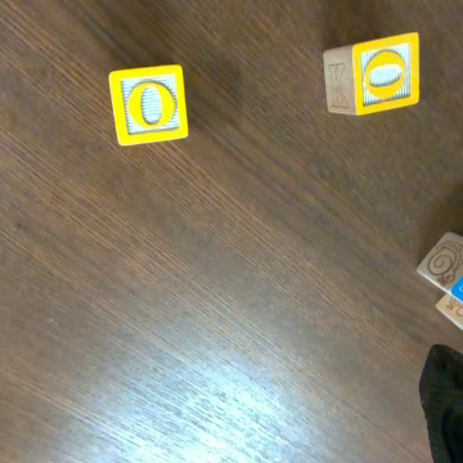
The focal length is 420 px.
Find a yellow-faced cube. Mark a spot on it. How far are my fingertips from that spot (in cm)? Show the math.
Where the fingertips would meet: pixel (186, 380), depth ≈ 9.5 cm
Yellow-faced cube: pixel (145, 88), depth ≈ 17.3 cm
Forward = object depth − fingertip depth = 17.3 − 9.5 = 7.8 cm
Right of the fingertips ≈ -1.8 cm
Down from the fingertips ≈ -9.4 cm
Distance = √(forward² + right² + down²) = √(7.8² + (-1.8)² + (-9.4)²) = 12.3 cm
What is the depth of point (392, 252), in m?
0.246
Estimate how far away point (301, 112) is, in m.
0.215
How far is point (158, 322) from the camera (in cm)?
24.3
